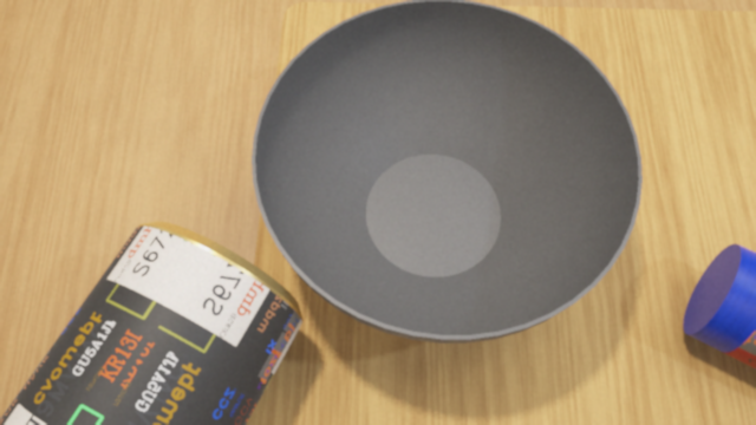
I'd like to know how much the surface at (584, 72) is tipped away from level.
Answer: Approx. 84 deg.
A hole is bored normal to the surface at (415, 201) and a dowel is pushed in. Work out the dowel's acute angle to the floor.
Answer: Approx. 90 deg.
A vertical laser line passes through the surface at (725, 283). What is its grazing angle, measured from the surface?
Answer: Approx. 0 deg.
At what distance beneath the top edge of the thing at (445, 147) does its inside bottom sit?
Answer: Approx. 6.1 cm.
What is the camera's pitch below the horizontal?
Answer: Approx. 66 deg.
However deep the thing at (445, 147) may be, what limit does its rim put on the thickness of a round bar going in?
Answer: Approx. 14.6 cm.
